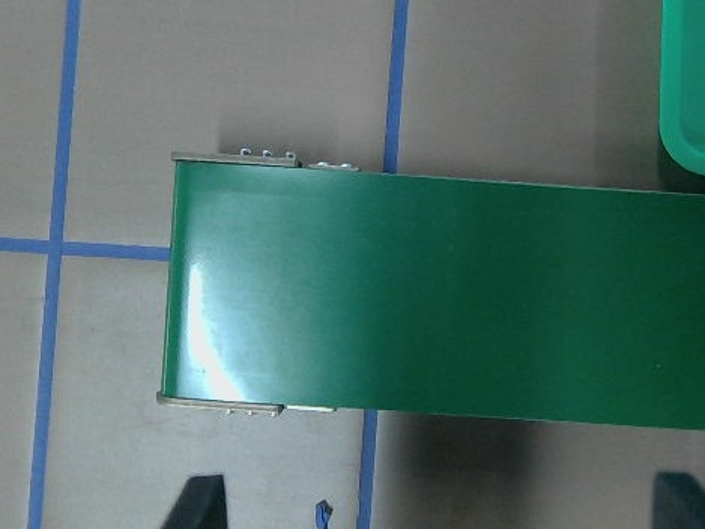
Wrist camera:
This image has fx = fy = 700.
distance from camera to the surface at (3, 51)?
Approximately 516 mm.

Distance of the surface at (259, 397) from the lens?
The depth is 447 mm.

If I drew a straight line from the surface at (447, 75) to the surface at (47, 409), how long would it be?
I get 381 mm.

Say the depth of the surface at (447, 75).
I'd say 500 mm.

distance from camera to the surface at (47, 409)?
Depth: 527 mm.

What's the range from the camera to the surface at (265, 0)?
505 mm from the camera.

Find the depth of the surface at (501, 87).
Somewhere near 498 mm.

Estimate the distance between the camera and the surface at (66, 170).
517 mm, roughly.

